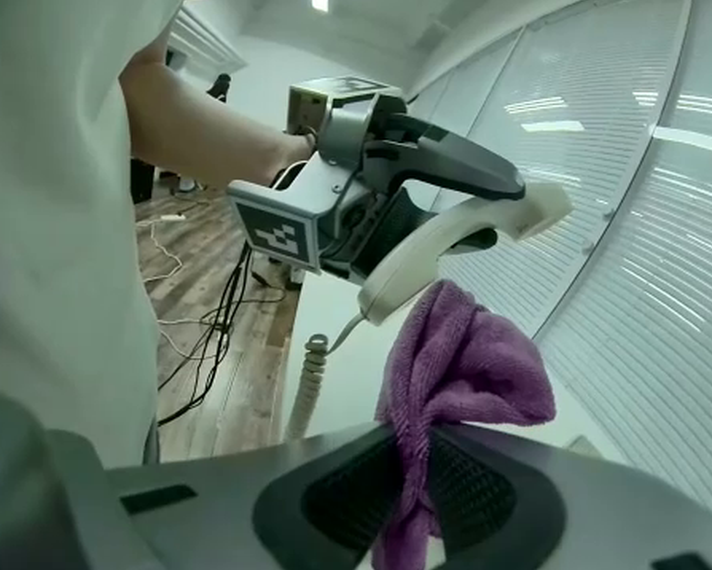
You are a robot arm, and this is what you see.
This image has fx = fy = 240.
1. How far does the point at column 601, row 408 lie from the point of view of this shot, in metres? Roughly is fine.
Estimated at 0.33 metres.
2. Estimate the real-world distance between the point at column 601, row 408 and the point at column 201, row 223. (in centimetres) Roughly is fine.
Looks like 319 centimetres.
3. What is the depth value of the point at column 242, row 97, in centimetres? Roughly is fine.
307 centimetres.
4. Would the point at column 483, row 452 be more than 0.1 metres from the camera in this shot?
No
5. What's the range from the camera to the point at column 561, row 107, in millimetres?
Its depth is about 594 millimetres.
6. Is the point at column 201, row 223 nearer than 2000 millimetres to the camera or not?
No
